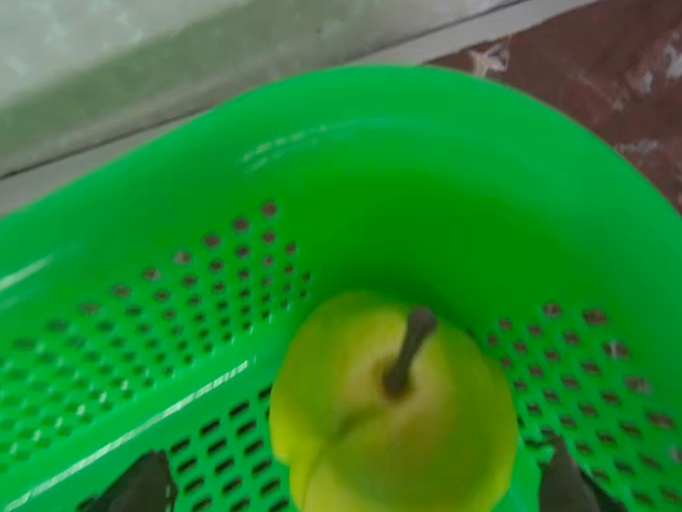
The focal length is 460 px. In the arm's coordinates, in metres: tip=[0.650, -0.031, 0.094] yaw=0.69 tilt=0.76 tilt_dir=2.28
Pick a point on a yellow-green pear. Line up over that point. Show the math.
Yellow-green pear: pixel (389, 437)
Where the gripper would land: (353, 457)
Error right in the picture: about 0.009 m
Error up in the picture: about 0.004 m
Picture right, in the arm's axes = (cos(yaw), sin(yaw)) = (cos(0.69), sin(0.69)) = (0.771, 0.637)
Picture up, in the arm's axes = (-sin(yaw), cos(yaw)) = (-0.637, 0.771)
Move = error right * picture right + error up * picture up = 0.009 * (0.771, 0.637) + 0.004 * (-0.637, 0.771) = (0.004, 0.009) m
Target = tip + move = (0.650, -0.031) + (0.004, 0.009) = (0.654, -0.022) m
Distance to move = sqrt(0.004^2 + 0.009^2) = 0.010 m
Already lined up (within 0.02 m)? 0.010 < 0.02, so yes
